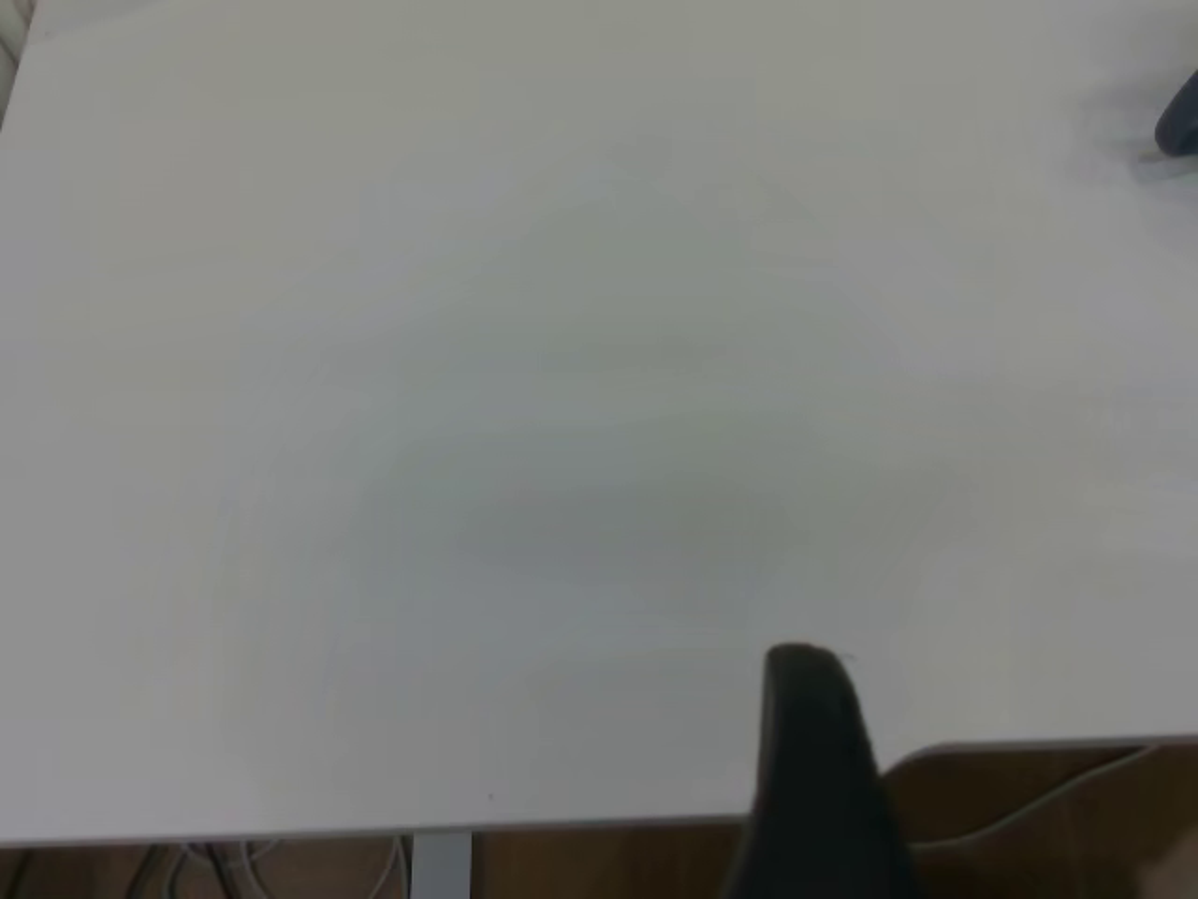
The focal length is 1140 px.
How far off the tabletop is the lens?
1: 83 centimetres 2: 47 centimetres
2
